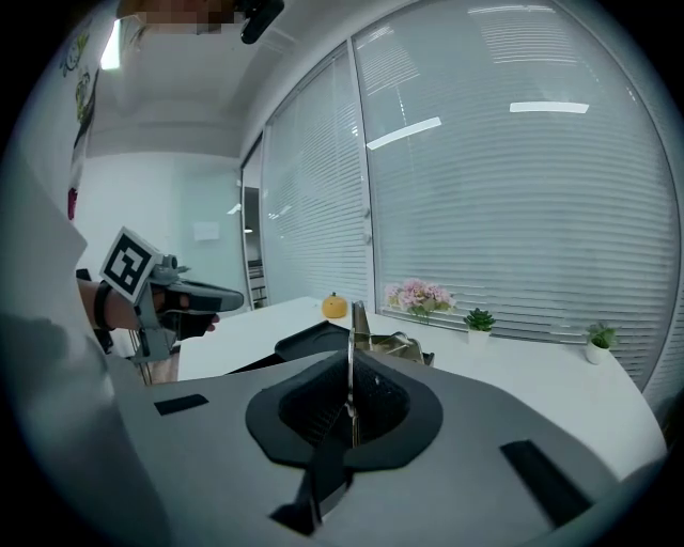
Pixel (253, 191) lies at roughly 196 cm from the camera.
The direct distance between pixel (253, 191) and pixel (288, 233) works out to 158 cm.
Seen from the camera, pixel (276, 299) lies at a depth of 126 cm.
Pixel (276, 270) appears at a camera distance of 119 cm.
